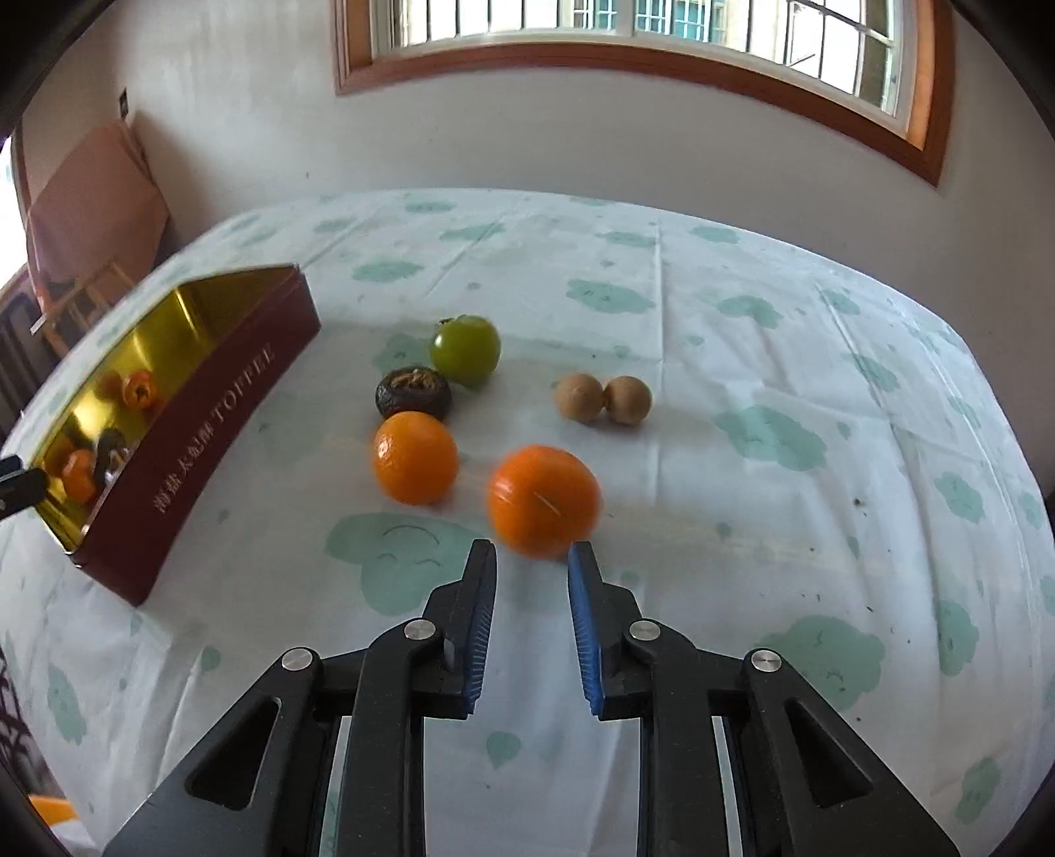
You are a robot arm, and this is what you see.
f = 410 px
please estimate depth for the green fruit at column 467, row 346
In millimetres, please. 191 millimetres.
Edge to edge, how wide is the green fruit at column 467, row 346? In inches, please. 1.3 inches.
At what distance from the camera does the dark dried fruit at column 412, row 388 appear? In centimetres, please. 18.2 centimetres.
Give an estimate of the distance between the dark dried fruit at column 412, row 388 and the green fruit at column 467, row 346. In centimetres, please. 3.4 centimetres.
